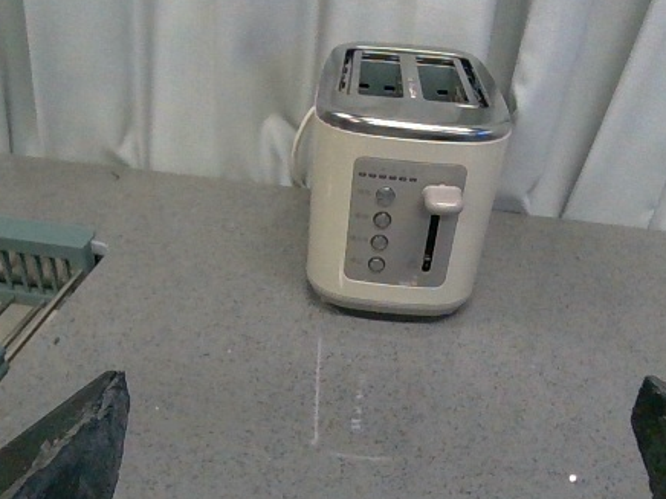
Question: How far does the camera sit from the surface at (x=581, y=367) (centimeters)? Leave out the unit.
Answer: 50.1

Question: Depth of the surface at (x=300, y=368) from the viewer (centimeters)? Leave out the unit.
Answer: 47.5

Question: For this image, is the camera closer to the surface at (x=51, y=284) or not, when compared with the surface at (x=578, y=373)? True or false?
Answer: false

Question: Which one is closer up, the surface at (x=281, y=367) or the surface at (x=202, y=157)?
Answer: surface at (x=281, y=367)

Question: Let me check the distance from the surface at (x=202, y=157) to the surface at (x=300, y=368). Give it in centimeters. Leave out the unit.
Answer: 38.2

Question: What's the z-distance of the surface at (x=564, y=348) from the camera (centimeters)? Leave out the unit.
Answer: 52.1

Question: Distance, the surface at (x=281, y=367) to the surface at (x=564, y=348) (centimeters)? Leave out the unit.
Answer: 24.3

